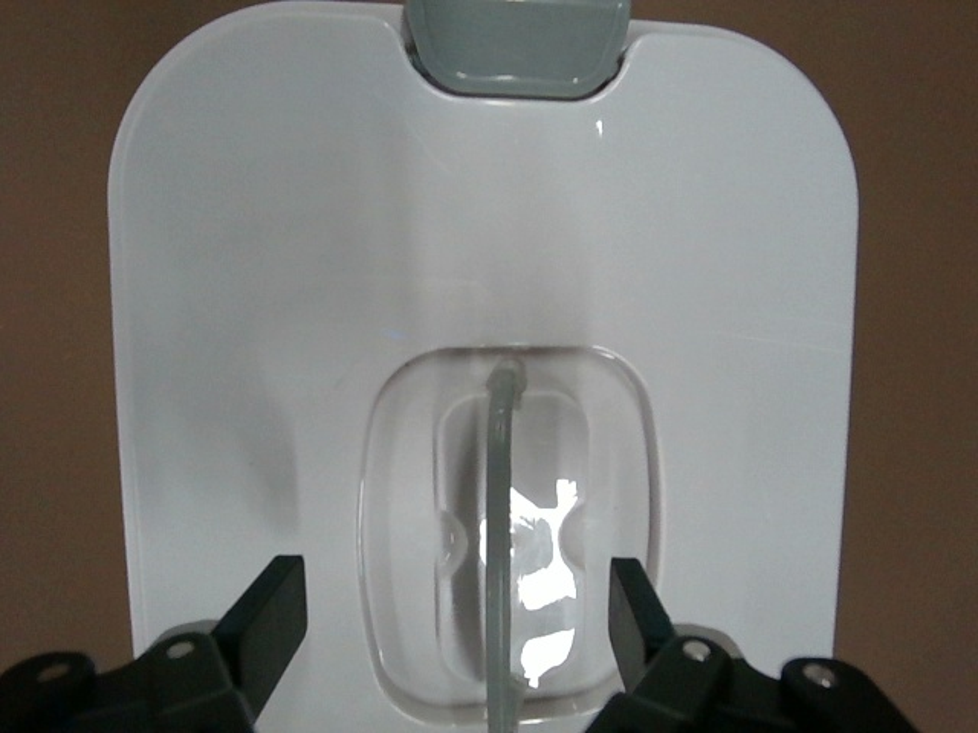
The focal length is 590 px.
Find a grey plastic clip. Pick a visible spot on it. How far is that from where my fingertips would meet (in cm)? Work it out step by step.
Where the fingertips would meet: at (456, 596), depth ≈ 16.4 cm
Grey plastic clip: at (541, 49), depth ≈ 16.6 cm
Forward = object depth - fingertip depth = 16.6 - 16.4 = 0.2 cm
Right of the fingertips ≈ 2.4 cm
Down from the fingertips ≈ -15.4 cm
Total distance = sqrt(forward^2 + right^2 + down^2) = sqrt(0.2^2 + 2.4^2 + (-15.4)^2) = 15.6 cm
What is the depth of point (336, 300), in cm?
17.3
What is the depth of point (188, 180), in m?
0.164
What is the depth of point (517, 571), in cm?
18.8
